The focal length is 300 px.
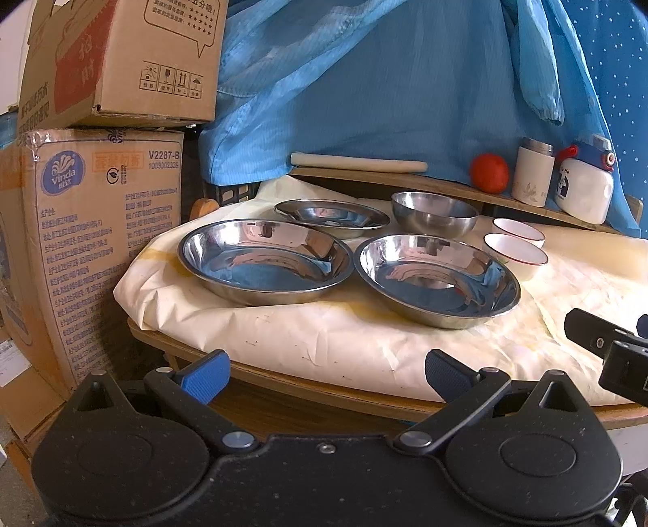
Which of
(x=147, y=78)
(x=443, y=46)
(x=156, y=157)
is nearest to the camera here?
(x=147, y=78)

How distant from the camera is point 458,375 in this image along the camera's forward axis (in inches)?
4.00

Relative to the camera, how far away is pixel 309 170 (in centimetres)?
49.4

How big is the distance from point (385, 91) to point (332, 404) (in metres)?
0.495

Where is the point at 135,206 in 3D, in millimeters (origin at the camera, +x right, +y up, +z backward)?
(-204, 78, -270)

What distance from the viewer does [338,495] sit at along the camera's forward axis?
44 millimetres

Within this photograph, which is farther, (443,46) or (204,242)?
(443,46)

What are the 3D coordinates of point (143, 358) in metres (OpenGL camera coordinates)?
(-0.224, -0.097, -0.312)

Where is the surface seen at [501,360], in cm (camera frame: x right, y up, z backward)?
(12.4, -5.8, -18.5)

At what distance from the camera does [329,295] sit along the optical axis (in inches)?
10.09

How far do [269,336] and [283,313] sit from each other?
0.077 feet

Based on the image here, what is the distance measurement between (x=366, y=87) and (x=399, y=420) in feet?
1.644

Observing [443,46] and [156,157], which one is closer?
[156,157]

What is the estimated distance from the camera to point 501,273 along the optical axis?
0.272 meters

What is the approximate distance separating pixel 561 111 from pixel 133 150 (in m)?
0.596

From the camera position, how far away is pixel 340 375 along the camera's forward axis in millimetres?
182

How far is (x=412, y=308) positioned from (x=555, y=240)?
1.332 feet

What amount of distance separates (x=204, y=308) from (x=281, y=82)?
1.042 ft

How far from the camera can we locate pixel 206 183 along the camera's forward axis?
0.382m

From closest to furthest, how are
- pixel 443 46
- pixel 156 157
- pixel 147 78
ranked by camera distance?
1. pixel 147 78
2. pixel 156 157
3. pixel 443 46

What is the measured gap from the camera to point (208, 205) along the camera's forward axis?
361 millimetres

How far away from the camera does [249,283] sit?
264mm

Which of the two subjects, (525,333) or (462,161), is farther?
(462,161)
